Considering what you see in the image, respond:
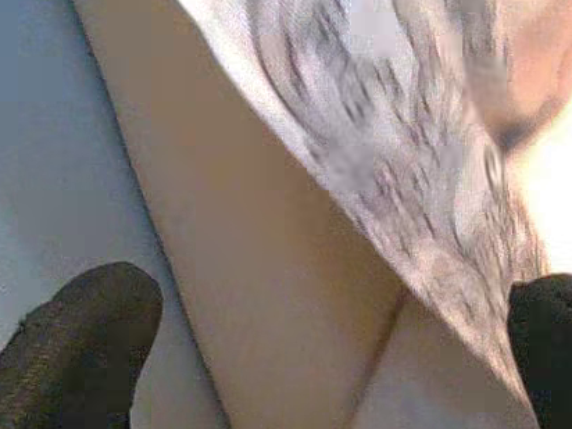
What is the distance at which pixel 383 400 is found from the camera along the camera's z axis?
0.258 m

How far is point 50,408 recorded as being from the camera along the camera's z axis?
0.063 m

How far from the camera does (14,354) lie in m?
0.069

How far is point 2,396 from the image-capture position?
6.2 centimetres

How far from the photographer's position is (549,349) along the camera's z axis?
0.282 ft

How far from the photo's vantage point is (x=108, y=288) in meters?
0.087

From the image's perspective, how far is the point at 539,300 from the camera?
0.090 metres

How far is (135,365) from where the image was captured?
90mm

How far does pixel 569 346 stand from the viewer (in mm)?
80
